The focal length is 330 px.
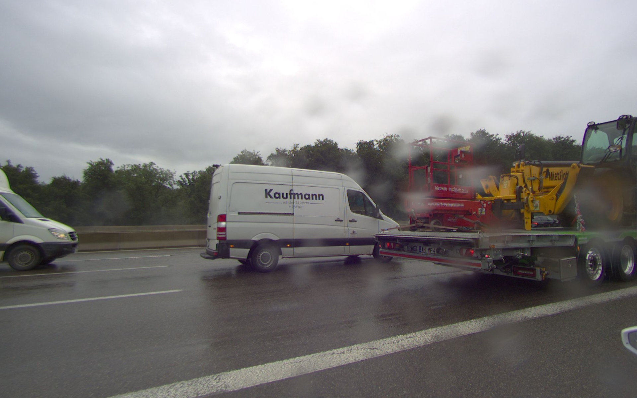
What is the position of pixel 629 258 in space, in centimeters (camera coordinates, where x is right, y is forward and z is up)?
(642, 681, -114)

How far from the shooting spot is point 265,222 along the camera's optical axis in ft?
26.5

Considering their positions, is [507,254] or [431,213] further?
[431,213]

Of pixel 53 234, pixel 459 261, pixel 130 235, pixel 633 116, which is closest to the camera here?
pixel 459 261

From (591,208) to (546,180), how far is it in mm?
1171

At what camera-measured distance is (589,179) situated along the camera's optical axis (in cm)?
650

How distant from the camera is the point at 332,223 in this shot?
8935 mm

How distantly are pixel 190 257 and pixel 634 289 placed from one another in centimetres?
971

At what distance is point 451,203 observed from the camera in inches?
252

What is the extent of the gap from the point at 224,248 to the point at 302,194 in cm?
239

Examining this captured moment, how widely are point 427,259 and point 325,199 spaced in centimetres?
398

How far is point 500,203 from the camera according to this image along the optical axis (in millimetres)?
6544

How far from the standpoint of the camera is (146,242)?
1610 centimetres

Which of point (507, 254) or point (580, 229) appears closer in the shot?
point (507, 254)

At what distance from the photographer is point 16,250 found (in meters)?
8.90

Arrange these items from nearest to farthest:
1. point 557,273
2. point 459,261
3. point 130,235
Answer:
point 459,261, point 557,273, point 130,235

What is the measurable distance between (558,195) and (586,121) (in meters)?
2.60

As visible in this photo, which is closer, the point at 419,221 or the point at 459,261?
the point at 459,261

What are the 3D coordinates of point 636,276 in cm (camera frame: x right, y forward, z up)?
(684, 707, -156)

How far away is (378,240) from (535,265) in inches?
110

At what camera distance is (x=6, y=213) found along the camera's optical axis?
28.9 feet

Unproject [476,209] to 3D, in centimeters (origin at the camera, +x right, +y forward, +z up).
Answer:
(314, 662, -16)

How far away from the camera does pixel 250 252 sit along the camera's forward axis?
789 cm
